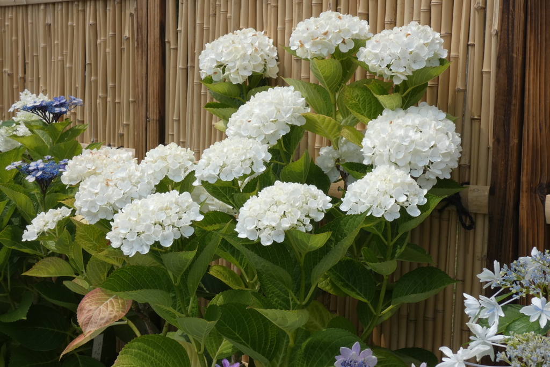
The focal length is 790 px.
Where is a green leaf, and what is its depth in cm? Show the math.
Position in the image: (340, 246)
Endpoints: (312, 283), (355, 214)
Apparent size = √((355 − 312)² + (283 − 214)²) = 81 px
Real size ≈ 14.5 cm
Depth = focal length × real size ÷ apparent size = 790 × 14.5 ÷ 81 = 141.4 cm
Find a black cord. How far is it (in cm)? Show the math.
Position in the image: (460, 210)
Endpoints: (450, 195), (471, 229)
Apparent size = √((471 − 450)² + (229 − 195)²) = 40 px
Real size ≈ 8.6 cm
Depth = focal length × real size ÷ apparent size = 790 × 8.6 ÷ 40 = 169.8 cm
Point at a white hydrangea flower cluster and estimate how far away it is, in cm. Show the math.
Position in the image: (414, 143)
Endpoints: (366, 132), (461, 151)
Apparent size = √((461 − 366)² + (151 − 132)²) = 97 px
Real size ≈ 18.3 cm
Depth = focal length × real size ÷ apparent size = 790 × 18.3 ÷ 97 = 149.0 cm
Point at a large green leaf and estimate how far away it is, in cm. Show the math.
Position in the image: (420, 284)
Endpoints: (392, 295), (448, 275)
Apparent size = √((448 − 392)² + (295 − 275)²) = 59 px
Real size ≈ 11.6 cm
Depth = focal length × real size ÷ apparent size = 790 × 11.6 ÷ 59 = 155.3 cm
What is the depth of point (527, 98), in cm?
157.4
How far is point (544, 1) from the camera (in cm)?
155.2
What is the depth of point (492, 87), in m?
1.650
